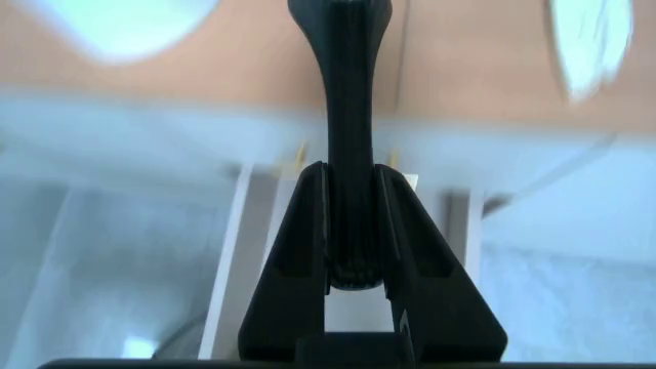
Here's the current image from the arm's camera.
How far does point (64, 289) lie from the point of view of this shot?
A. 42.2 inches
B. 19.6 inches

A.

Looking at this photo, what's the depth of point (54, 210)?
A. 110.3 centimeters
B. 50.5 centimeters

A.

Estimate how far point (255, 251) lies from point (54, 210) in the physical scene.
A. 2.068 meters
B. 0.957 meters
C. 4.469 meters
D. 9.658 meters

B.

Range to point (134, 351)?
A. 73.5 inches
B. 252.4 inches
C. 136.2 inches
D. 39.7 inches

D.

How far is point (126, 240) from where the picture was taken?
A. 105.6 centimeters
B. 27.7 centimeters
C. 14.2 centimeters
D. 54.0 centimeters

A.

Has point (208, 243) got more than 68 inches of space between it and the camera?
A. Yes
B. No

B.

